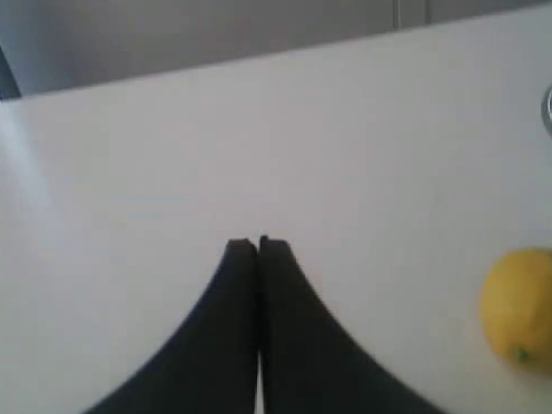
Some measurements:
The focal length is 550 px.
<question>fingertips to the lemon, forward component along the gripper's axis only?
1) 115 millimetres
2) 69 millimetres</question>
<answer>1</answer>
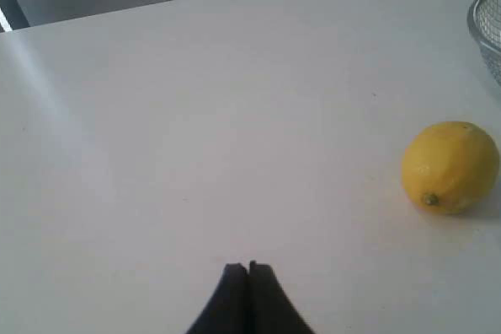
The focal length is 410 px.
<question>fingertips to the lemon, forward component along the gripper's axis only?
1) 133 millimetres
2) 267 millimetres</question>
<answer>1</answer>
